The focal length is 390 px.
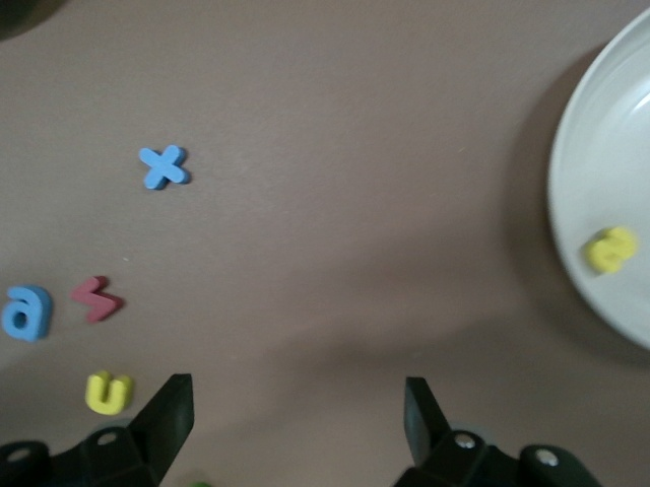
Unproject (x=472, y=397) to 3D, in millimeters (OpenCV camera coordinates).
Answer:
(88, 93, 238)

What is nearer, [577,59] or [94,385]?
[577,59]

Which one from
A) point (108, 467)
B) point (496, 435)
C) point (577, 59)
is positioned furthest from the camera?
point (496, 435)

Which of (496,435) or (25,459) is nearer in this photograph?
(25,459)

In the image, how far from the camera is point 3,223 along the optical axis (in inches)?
9.80

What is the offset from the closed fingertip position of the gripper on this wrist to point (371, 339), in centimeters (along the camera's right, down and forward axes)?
(3.7, -0.2, 7.6)

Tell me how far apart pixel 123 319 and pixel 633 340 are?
0.311 m

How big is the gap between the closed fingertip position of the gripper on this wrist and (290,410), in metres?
0.095

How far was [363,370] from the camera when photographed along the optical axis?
0.793ft

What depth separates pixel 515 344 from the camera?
233 millimetres

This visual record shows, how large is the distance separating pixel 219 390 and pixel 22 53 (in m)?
0.241

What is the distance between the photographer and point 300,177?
0.235 meters

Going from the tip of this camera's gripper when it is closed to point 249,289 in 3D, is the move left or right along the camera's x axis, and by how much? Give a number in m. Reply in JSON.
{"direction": "left", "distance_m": 0.037}

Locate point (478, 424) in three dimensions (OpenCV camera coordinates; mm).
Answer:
(93, 110, 239)

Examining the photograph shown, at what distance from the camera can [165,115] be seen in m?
0.237

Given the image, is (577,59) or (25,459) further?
(577,59)

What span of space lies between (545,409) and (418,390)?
5.93 inches

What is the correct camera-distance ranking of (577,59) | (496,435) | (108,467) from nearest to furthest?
1. (108,467)
2. (577,59)
3. (496,435)

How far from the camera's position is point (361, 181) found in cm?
23.3

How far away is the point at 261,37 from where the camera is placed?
0.753 ft

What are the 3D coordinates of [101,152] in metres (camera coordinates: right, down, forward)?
(-0.140, -0.057, 0.241)

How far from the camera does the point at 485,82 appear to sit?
8.77 inches

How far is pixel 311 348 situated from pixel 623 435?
0.636ft

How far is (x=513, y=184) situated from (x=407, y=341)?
0.111m

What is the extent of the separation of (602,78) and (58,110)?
1.028ft

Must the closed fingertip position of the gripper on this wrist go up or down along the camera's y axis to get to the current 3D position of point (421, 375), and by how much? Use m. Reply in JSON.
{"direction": "down", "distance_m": 0.020}

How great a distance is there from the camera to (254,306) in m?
0.243
